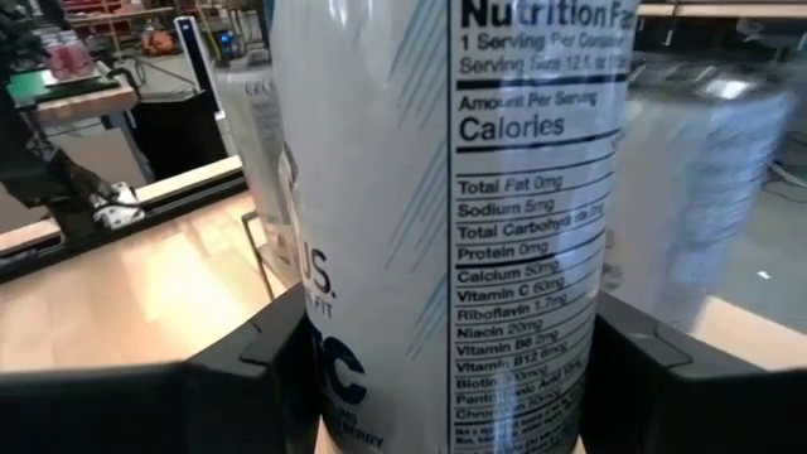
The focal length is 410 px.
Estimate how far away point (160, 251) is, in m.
0.632
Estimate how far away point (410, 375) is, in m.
0.067
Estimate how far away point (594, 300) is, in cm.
7.4
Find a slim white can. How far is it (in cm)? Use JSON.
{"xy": [452, 98], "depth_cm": 5.4}
